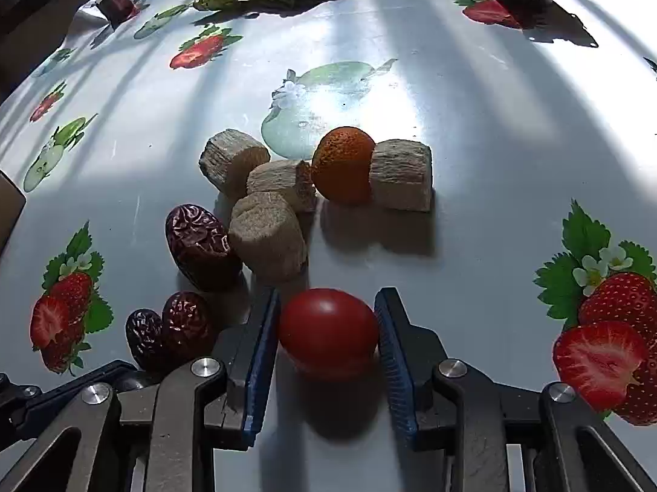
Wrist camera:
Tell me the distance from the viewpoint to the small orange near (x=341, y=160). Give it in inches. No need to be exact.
about 6 inches
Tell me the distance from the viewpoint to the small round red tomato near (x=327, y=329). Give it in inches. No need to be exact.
about 4 inches
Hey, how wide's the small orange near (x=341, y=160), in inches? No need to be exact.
about 1 inch
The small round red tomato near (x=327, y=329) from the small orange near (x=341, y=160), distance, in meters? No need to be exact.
about 0.07 meters
